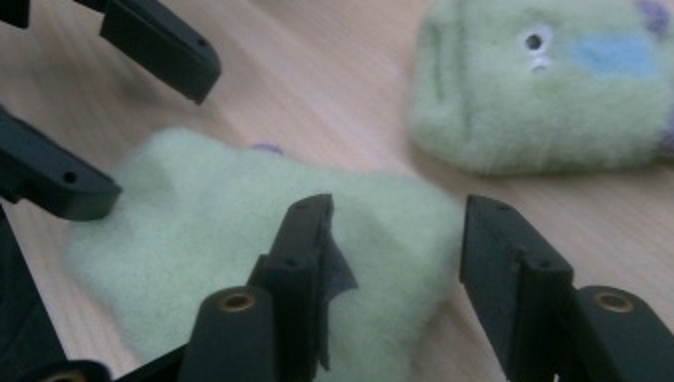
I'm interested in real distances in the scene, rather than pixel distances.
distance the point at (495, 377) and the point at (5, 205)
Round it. The distance is about 18 centimetres.
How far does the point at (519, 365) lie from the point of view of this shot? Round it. I'd estimate 7 centimetres.
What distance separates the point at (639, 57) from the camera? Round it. Close to 12 centimetres.
